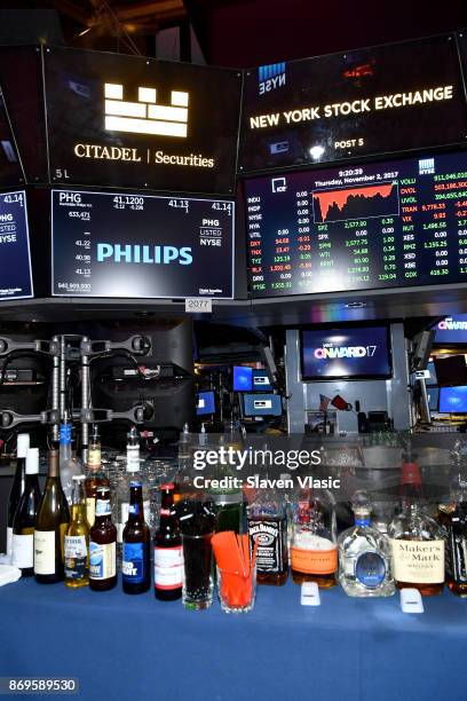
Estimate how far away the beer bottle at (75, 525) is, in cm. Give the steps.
Edges: (76, 475), (76, 587)
Real size ≈ 32.5 cm
Apparent size = 587 − 475 = 112 px
Focal length ≈ 530 px
Depth = focal length × real size ÷ apparent size = 530 × 32.5 ÷ 112 = 153.8 cm
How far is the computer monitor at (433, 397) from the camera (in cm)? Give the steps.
Edges: (432, 386), (434, 411)
Real size ≈ 35.5 cm
Apparent size = √((434 − 432)² + (411 − 386)²) = 25 px
Depth = focal length × real size ÷ apparent size = 530 × 35.5 ÷ 25 = 752.6 cm
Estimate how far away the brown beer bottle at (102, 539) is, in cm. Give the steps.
Edges: (103, 487), (102, 590)
Real size ≈ 29.0 cm
Apparent size = √((103 − 102)² + (590 − 487)²) = 103 px
Depth = focal length × real size ÷ apparent size = 530 × 29.0 ÷ 103 = 149.2 cm
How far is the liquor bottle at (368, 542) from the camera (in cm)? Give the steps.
Edges: (356, 492), (371, 597)
Real size ≈ 28.5 cm
Apparent size = √((371 − 356)² + (597 − 492)²) = 106 px
Depth = focal length × real size ÷ apparent size = 530 × 28.5 ÷ 106 = 142.5 cm
